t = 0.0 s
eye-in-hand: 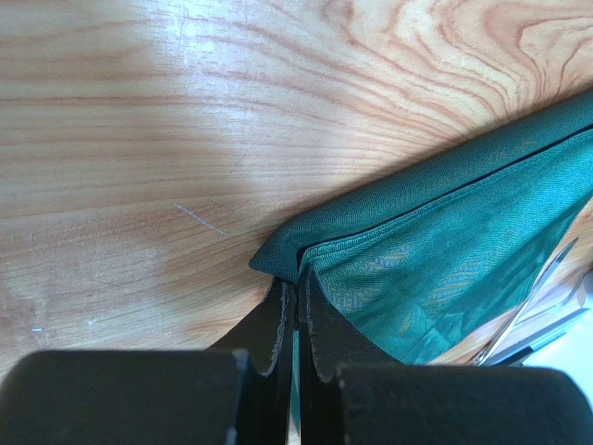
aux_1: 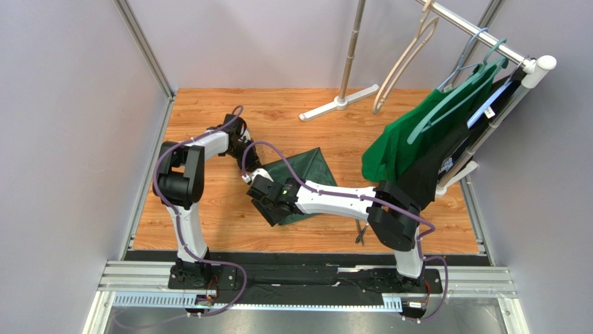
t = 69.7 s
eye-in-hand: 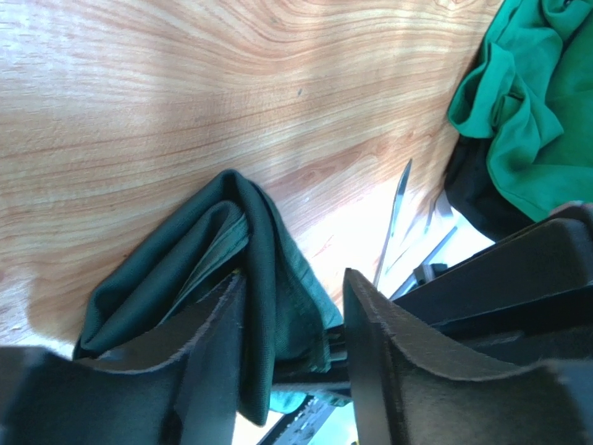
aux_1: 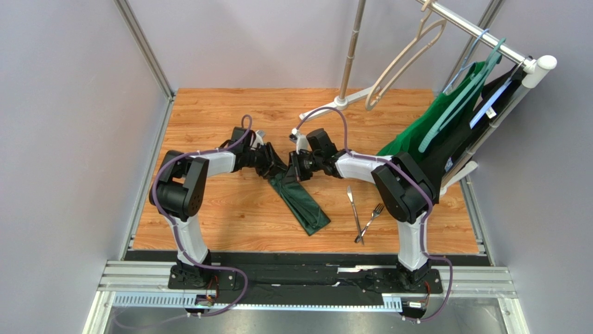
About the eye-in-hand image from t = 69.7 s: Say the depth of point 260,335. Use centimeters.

approximately 14.0 cm

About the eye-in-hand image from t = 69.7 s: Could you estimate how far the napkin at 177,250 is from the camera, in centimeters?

approximately 13.6 cm

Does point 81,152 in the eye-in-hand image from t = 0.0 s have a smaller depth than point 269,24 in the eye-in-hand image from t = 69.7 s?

yes

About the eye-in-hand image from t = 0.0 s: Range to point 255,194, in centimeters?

approximately 11.7 cm

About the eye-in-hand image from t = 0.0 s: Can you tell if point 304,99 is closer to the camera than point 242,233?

yes

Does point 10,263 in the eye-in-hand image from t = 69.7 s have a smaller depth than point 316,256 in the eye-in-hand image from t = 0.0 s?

yes

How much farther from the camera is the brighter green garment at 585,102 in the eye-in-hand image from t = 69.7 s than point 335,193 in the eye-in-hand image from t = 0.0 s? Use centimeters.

29.2 cm

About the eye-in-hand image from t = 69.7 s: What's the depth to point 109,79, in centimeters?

approximately 10.0 cm

